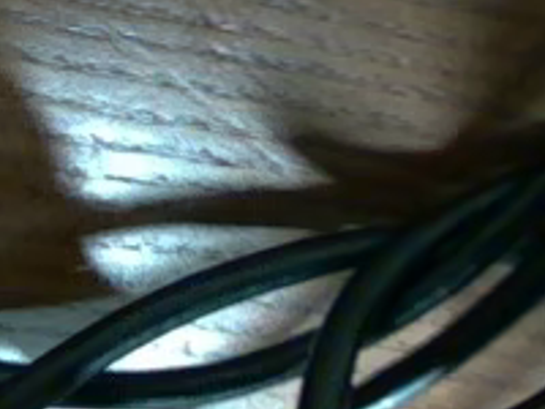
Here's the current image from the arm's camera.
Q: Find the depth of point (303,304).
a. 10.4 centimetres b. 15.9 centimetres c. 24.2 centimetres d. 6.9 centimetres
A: a.
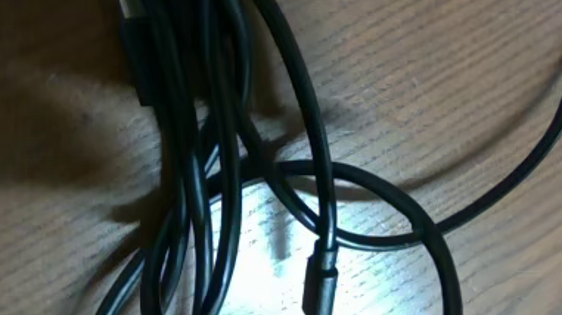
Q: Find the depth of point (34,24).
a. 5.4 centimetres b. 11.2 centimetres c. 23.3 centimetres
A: b.
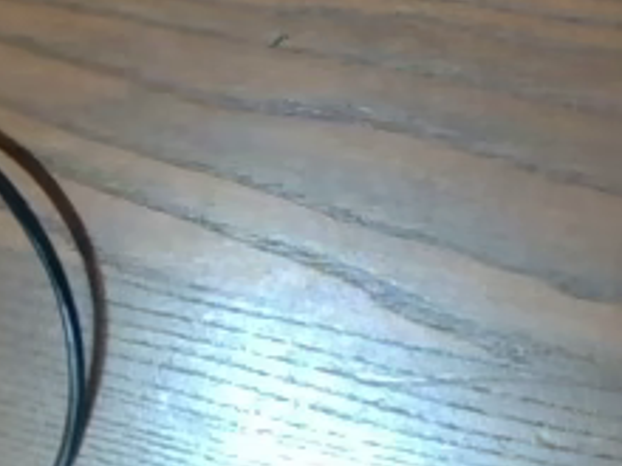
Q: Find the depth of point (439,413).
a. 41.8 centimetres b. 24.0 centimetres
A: b.
